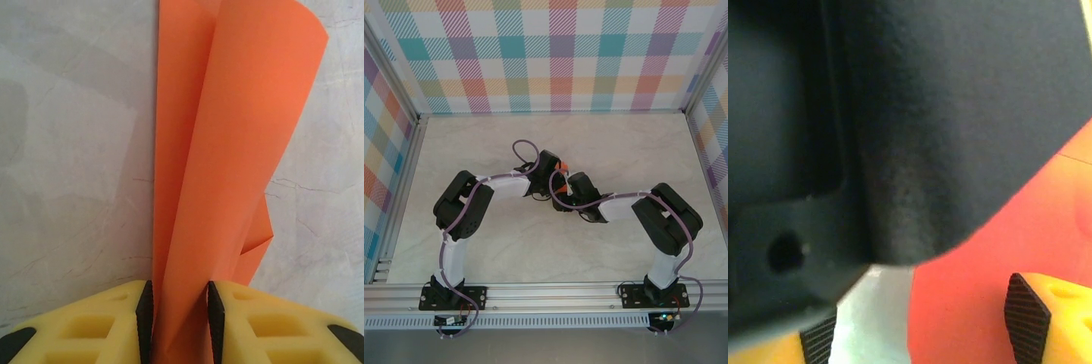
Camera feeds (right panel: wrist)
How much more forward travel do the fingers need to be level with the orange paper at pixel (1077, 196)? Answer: 0.014 meters
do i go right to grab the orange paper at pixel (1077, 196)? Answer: yep
